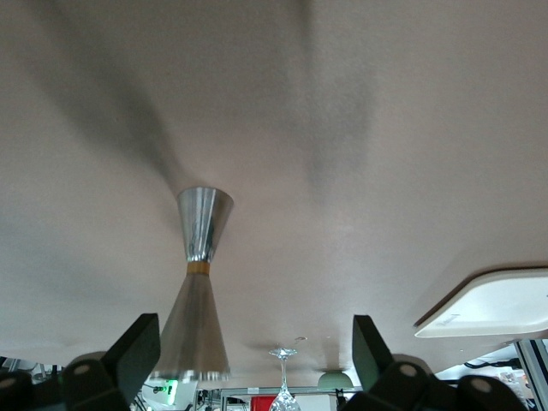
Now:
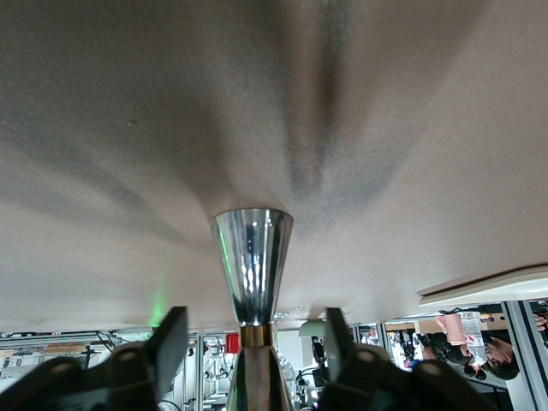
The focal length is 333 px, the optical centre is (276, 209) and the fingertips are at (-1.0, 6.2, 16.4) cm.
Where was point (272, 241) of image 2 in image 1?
[217, 211]
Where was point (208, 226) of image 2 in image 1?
[176, 205]
